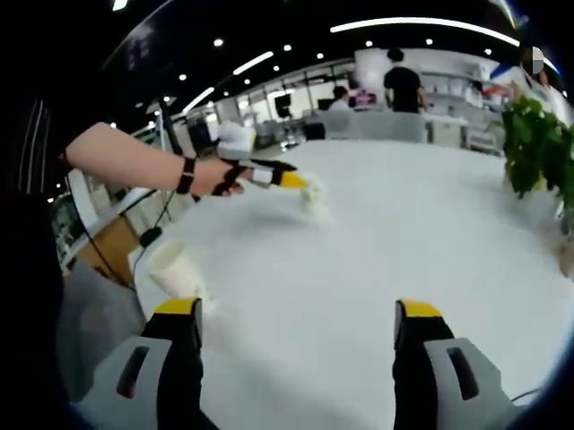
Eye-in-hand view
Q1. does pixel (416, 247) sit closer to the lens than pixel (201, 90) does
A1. Yes.

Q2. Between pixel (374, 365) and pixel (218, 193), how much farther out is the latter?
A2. My estimate is 21.4 centimetres.

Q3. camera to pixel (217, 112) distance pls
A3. 512.6 centimetres or so.

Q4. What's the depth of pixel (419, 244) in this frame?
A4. Depth: 27.9 centimetres.

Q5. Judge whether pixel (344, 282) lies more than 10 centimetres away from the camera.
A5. Yes.

